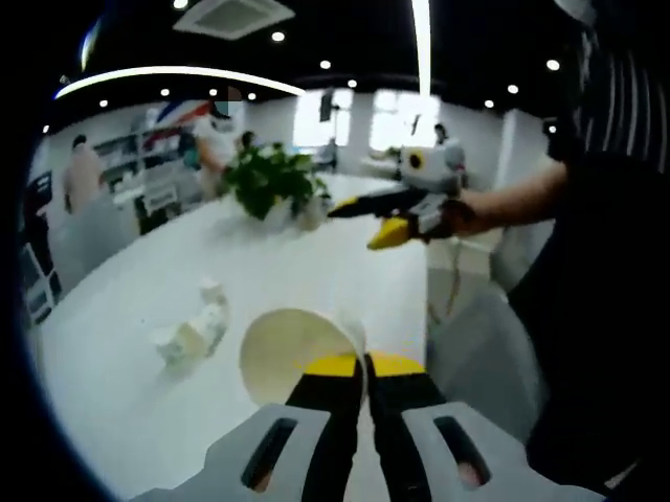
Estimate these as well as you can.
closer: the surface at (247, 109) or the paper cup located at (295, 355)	the paper cup located at (295, 355)
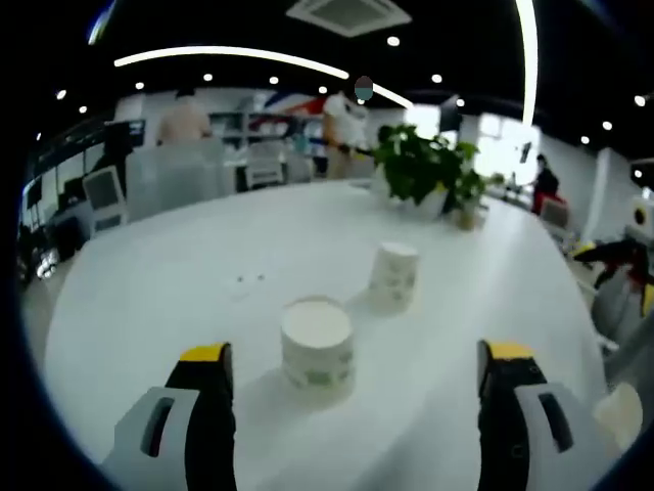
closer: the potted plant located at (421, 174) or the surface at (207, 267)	the surface at (207, 267)
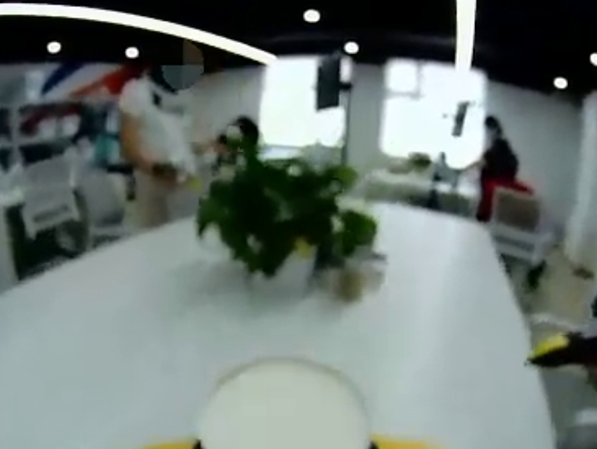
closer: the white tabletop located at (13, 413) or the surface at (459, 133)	the white tabletop located at (13, 413)
